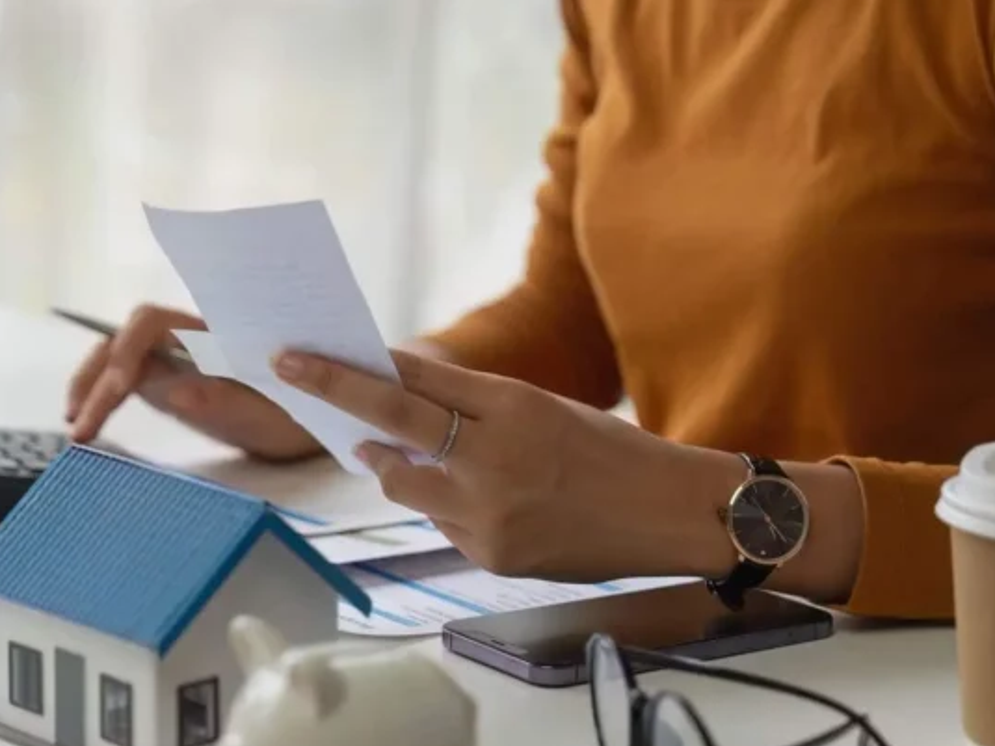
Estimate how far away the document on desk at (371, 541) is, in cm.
135.4
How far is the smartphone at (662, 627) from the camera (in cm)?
117.8
